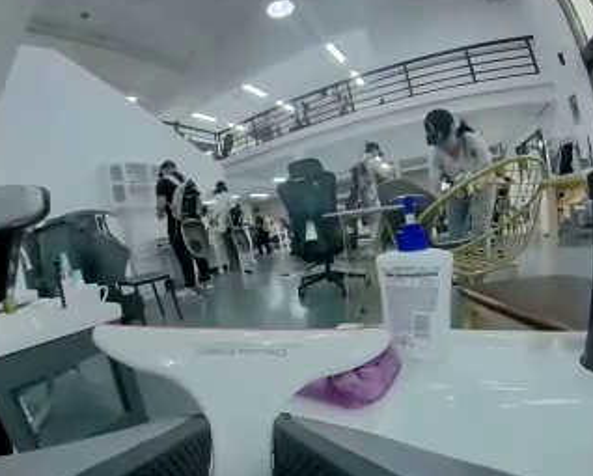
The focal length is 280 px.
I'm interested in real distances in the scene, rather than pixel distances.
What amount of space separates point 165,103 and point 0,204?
30.531 feet

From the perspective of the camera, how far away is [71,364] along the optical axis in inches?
20.93

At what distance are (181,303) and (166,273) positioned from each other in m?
0.858

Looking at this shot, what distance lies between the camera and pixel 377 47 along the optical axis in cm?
588.7

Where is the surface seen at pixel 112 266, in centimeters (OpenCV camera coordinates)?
(-131.8, 17.9, 174.4)

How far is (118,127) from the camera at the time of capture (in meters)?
3.348

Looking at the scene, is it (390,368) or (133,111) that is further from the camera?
(133,111)

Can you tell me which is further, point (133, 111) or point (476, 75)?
point (476, 75)

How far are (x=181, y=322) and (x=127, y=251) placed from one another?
0.797 meters

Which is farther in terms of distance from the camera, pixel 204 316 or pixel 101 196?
pixel 101 196

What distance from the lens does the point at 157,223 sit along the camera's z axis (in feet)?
12.153

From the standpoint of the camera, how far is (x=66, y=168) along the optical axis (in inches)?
99.36

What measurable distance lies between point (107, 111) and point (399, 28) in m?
5.718

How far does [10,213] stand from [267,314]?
205.0cm

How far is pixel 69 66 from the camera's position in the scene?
264.6 centimetres

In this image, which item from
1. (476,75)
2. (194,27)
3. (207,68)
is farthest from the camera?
(207,68)

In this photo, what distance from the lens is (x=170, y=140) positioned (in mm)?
4303

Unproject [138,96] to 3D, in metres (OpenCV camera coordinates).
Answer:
(-4.376, -4.266, 6.995)

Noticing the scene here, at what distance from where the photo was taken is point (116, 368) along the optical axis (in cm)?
65.2

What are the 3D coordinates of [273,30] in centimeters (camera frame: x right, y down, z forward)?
(-37.5, -480.2, 584.7)

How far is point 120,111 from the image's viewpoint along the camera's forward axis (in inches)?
134.13

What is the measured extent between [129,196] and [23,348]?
341.4cm

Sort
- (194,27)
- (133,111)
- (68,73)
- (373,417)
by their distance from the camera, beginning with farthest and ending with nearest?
(194,27) → (133,111) → (68,73) → (373,417)
